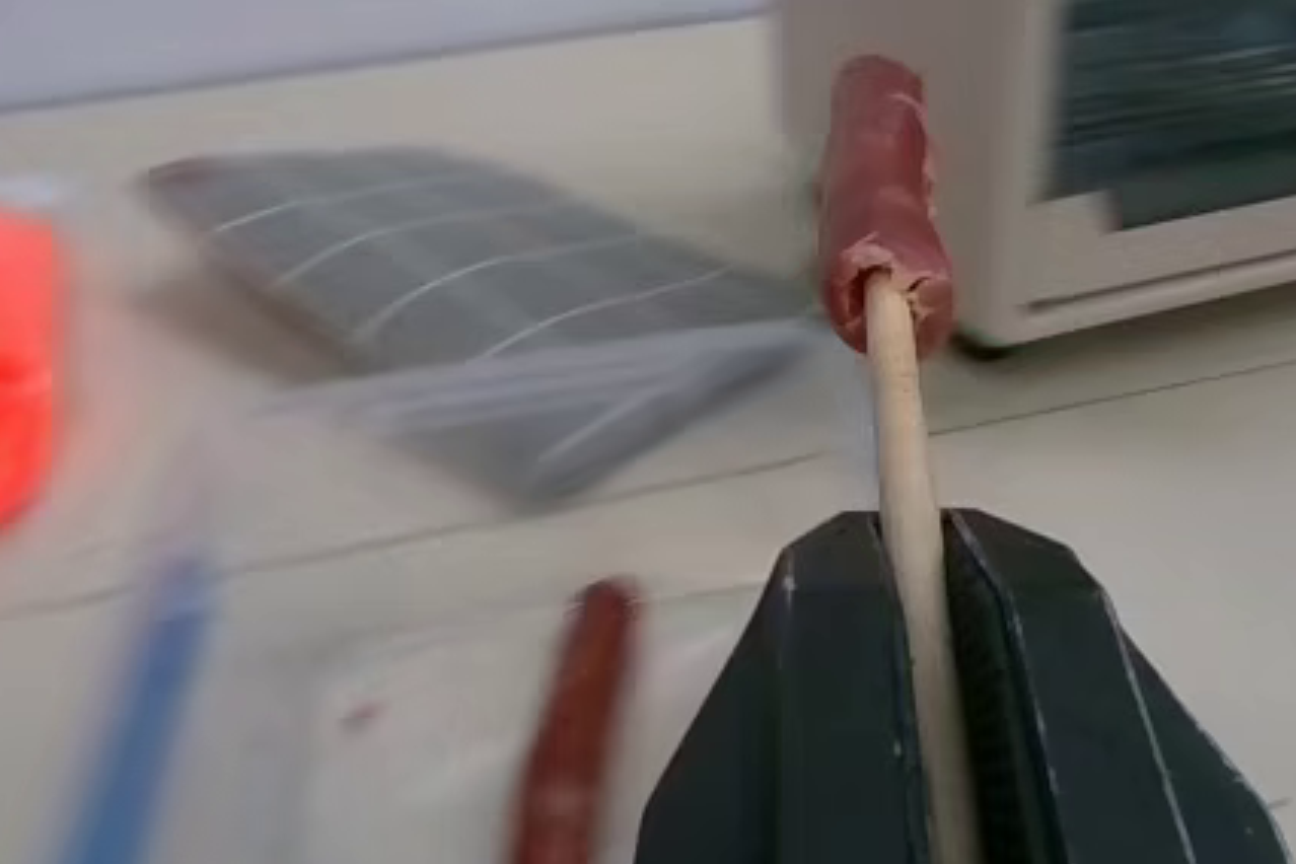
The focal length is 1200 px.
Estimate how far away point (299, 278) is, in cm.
37.1
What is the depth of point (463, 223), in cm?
37.8
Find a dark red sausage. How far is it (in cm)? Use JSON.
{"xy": [902, 223], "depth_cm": 13.1}
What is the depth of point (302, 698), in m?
0.259
